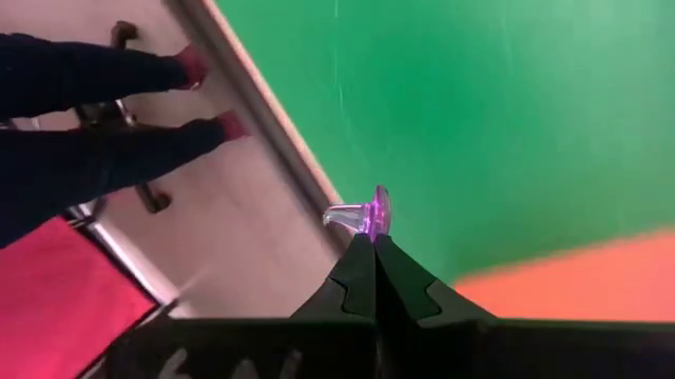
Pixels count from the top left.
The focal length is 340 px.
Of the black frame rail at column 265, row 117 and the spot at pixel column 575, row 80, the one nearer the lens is the spot at pixel column 575, row 80.
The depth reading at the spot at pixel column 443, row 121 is 15.5 centimetres.
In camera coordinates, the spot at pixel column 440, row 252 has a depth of 17.8 centimetres.
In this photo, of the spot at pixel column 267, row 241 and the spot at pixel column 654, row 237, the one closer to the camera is the spot at pixel column 654, row 237.
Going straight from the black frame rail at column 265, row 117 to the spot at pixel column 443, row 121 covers 8.8 centimetres.
